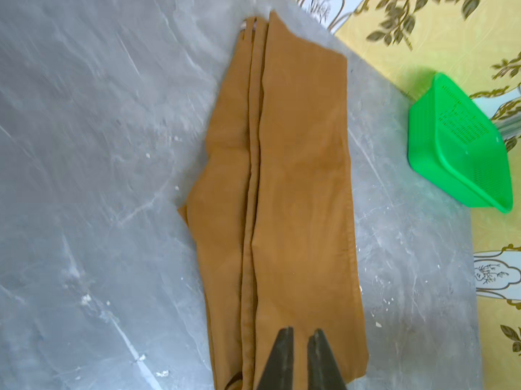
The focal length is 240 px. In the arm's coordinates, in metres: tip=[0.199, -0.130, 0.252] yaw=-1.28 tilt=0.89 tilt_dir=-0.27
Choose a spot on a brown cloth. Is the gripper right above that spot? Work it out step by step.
Brown cloth: at (267, 215)
Going straight down, the gripper lands at: (185, 295)
Gap right in the picture ≈ 0.091 m
Gap up in the picture ≈ 0.098 m
Picture right, in the arm's axes = (cos(yaw), sin(yaw)) = (cos(-1.28), sin(-1.28)) = (0.287, -0.958)
Picture up, in the arm's axes = (-sin(yaw), cos(yaw)) = (0.958, 0.287)
Move = gap right × picture right + gap up × picture up = 0.091 × (0.287, -0.958) + 0.098 × (0.958, 0.287) = (0.120, -0.059) m
New position = tip + move = (0.199, -0.130) + (0.120, -0.059) = (0.319, -0.189) m
Length of the move = √(0.120² + (-0.059)²) = 0.134 m
Lined up (within 0.02 m)? 0.134 ≥ 0.02, so no
